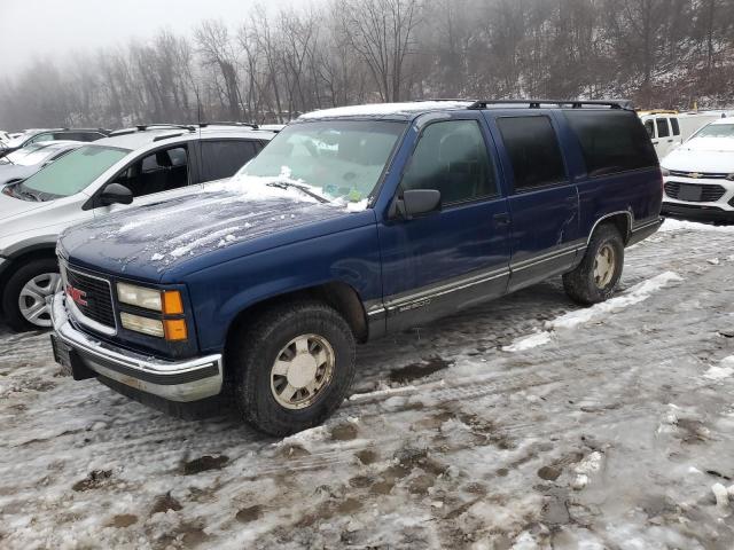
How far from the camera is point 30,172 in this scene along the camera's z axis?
12031mm

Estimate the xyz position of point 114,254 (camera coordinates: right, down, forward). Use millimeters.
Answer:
(-1408, -112, 3121)

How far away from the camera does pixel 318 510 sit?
2.80m

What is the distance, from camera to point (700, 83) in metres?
35.4

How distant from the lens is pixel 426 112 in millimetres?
4035

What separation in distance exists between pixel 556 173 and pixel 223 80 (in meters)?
62.0

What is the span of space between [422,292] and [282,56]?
2042 inches

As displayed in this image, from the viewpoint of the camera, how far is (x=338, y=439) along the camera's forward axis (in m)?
3.40

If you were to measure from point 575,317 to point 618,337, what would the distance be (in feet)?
1.71

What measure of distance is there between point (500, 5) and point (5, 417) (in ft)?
213

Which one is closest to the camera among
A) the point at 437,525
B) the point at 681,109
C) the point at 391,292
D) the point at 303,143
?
the point at 437,525

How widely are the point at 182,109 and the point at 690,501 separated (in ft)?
266

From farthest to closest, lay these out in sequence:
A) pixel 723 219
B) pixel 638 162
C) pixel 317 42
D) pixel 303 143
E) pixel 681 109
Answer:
pixel 317 42 > pixel 681 109 > pixel 723 219 > pixel 638 162 > pixel 303 143

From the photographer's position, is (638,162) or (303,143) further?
(638,162)

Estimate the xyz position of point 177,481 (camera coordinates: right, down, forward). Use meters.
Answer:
(-1.03, 1.13, 3.05)

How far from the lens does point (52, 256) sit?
5230 mm

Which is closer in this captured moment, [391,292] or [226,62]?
[391,292]

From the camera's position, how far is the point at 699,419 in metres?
3.45

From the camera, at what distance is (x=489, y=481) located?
2.96 m

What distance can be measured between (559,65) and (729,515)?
165 feet

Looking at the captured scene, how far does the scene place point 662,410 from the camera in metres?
3.57

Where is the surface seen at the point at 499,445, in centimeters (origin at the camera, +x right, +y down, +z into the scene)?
(78, 100, 328)

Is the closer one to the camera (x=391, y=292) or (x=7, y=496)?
(x=7, y=496)
